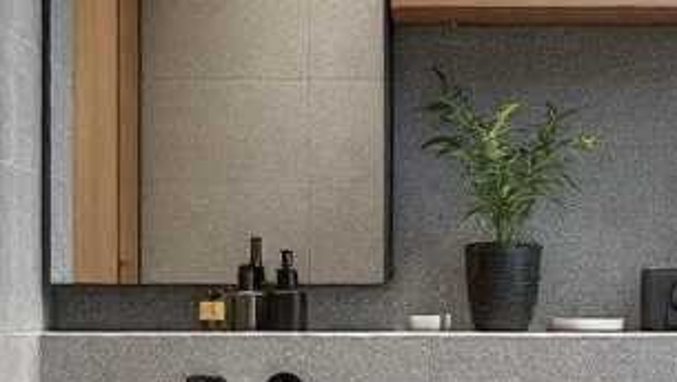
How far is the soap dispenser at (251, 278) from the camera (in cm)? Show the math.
Opposite edges: (251, 235), (247, 332)
Physical size: about 14.9 cm
Size in the image = sqrt((251 - 247)^2 + (332 - 235)^2) = 97 px
Focal length: about 1900 px
Distance from the camera = focal length * physical size / size in the image = 1900 * 14.9 / 97 = 291.9 cm
